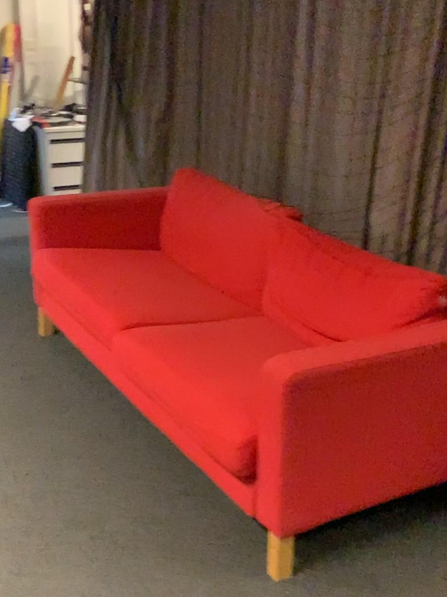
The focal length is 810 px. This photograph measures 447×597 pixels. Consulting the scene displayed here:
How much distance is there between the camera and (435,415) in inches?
88.9

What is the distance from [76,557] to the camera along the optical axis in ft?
7.44

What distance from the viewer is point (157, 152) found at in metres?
4.67

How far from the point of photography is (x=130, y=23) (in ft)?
15.3

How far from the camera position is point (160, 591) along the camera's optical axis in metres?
2.14

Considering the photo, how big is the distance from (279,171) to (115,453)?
5.50 feet

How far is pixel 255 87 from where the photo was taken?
3907mm

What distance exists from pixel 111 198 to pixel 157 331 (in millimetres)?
1172

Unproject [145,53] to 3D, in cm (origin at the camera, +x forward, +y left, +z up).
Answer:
(461, 43, 136)

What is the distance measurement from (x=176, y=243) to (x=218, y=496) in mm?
1389

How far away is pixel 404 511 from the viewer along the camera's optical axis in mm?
2514

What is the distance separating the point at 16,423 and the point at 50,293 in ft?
2.41

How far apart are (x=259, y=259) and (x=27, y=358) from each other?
3.77ft

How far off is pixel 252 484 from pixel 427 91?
1.52 meters

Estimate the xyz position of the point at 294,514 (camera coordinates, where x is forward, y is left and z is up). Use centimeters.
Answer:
(212, -19, -57)

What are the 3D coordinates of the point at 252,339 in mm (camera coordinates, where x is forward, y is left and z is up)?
(2753, -98, -139)

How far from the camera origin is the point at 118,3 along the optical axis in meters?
4.73

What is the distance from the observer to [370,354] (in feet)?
6.77
